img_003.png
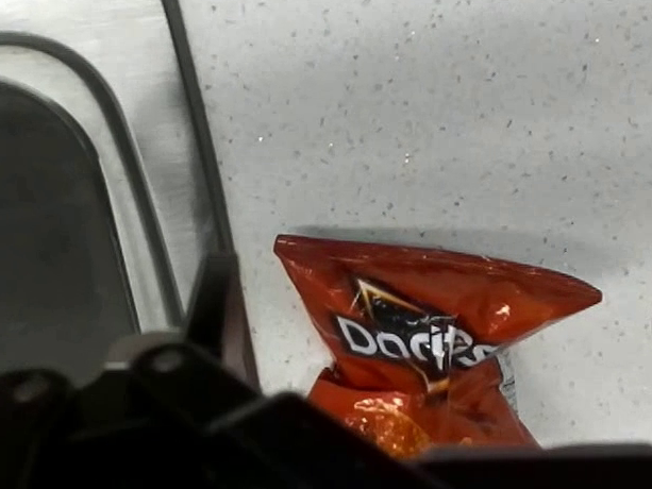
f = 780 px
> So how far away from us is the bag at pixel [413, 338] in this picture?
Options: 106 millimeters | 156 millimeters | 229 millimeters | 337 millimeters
337 millimeters
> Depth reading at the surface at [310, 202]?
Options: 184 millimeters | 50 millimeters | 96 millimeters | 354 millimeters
354 millimeters
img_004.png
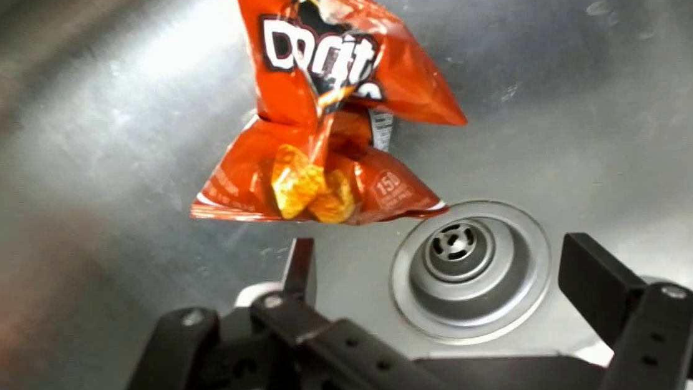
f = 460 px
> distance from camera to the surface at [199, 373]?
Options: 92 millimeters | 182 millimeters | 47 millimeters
92 millimeters
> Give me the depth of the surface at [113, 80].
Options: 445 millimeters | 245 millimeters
245 millimeters
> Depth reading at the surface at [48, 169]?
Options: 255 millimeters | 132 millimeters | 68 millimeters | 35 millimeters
255 millimeters
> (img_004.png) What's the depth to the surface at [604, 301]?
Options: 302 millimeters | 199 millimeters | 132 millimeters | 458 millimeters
132 millimeters
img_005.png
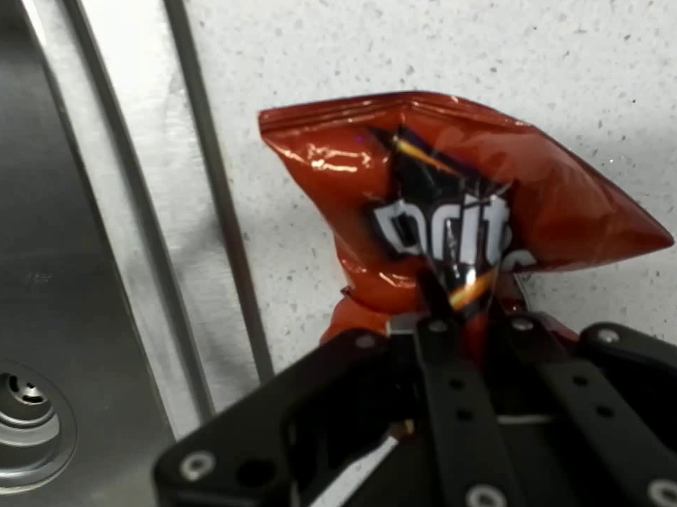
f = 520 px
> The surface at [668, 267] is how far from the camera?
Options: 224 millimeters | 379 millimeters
224 millimeters
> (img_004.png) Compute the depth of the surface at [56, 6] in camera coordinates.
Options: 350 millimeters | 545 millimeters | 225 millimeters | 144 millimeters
225 millimeters
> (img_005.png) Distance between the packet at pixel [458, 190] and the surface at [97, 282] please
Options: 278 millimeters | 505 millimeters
278 millimeters
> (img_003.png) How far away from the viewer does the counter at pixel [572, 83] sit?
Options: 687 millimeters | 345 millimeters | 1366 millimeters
345 millimeters
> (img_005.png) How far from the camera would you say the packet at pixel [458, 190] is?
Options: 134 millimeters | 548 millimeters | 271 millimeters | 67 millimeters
134 millimeters
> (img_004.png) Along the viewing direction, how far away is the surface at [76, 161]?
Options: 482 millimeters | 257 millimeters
257 millimeters
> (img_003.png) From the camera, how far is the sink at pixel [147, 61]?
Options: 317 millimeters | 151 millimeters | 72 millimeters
317 millimeters
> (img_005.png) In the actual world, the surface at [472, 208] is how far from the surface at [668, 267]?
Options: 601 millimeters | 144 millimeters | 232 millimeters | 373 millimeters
144 millimeters
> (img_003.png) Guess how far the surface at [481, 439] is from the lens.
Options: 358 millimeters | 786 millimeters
358 millimeters
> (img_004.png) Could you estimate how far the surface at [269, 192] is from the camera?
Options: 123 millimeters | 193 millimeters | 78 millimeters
193 millimeters
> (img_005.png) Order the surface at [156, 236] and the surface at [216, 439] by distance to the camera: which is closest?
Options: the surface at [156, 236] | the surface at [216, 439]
the surface at [216, 439]
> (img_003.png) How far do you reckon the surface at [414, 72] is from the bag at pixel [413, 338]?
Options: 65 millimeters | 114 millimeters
114 millimeters
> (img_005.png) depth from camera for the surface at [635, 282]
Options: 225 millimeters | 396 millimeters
225 millimeters
